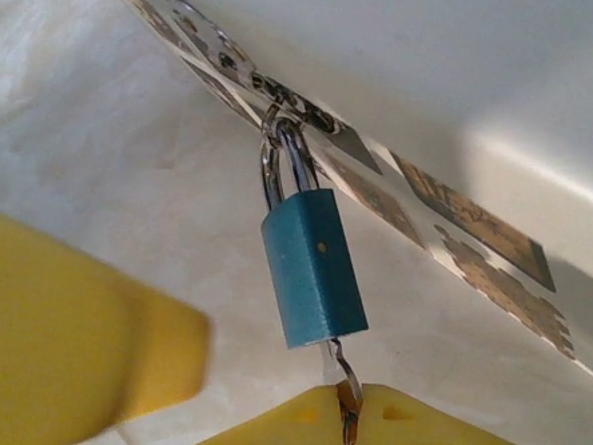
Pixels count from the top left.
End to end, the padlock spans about 4.0 centimetres.
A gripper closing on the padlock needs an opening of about 1.4 centimetres.
